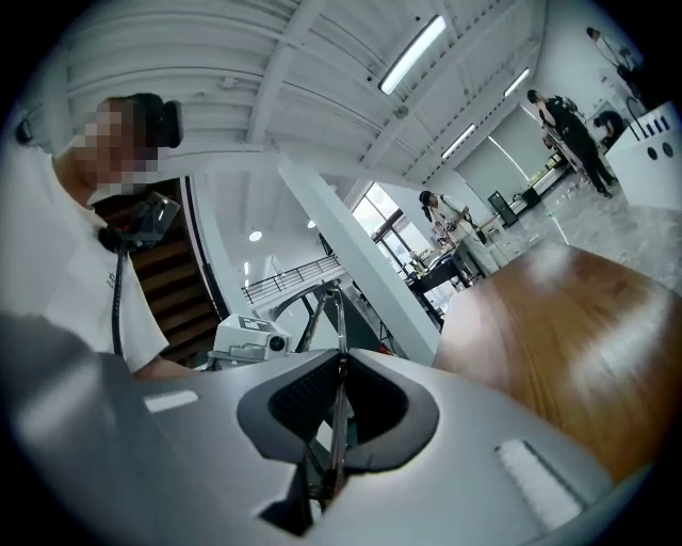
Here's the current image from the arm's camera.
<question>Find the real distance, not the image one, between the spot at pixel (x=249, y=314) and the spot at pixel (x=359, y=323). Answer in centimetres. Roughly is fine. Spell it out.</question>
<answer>Eighty-seven centimetres.</answer>
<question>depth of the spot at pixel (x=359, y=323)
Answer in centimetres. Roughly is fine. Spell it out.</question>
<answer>One hundred thirty-three centimetres.</answer>
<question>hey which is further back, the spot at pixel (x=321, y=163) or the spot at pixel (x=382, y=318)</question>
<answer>The spot at pixel (x=321, y=163).</answer>
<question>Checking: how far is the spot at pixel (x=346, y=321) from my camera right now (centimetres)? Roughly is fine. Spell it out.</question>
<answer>One hundred thirty centimetres.</answer>
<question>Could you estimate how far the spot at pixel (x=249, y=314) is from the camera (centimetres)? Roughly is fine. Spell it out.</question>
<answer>Seventy-nine centimetres.</answer>
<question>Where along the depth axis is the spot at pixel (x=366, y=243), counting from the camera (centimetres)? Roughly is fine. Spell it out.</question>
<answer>One hundred twenty centimetres.</answer>
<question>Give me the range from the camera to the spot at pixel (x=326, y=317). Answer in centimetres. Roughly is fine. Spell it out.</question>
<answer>One hundred twenty-four centimetres.</answer>
